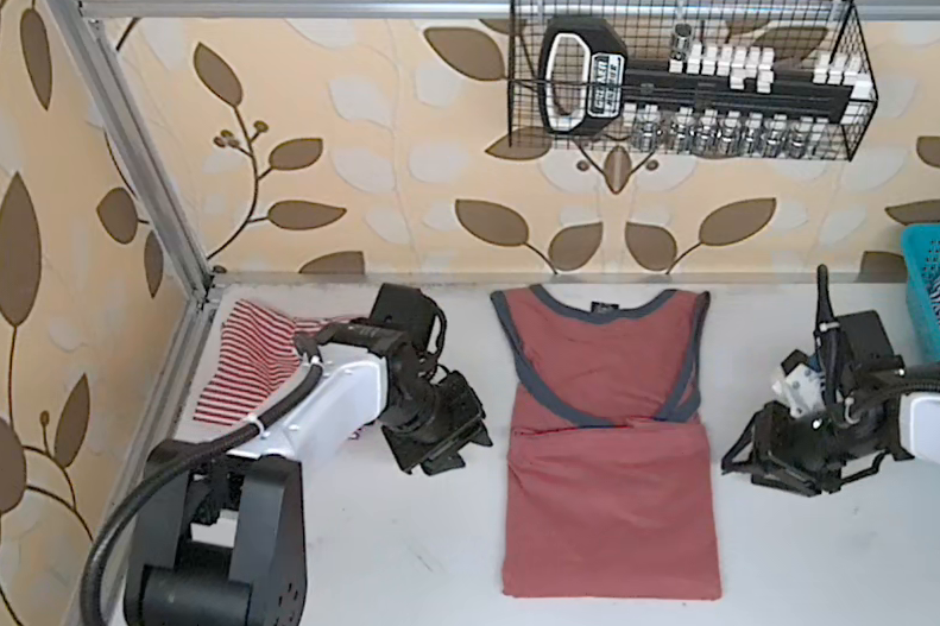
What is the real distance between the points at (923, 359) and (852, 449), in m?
0.379
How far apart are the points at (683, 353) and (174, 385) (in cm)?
68.2
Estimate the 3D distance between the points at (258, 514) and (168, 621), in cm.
8.8
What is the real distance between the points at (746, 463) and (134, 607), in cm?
57.4
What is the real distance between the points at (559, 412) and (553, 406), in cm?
1.3
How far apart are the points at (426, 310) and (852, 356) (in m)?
0.398
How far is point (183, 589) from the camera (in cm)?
52.7
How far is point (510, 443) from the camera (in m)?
1.056
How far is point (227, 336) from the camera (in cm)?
110.8
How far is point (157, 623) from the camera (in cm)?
53.3
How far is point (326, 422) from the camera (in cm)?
61.5
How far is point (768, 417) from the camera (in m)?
0.871
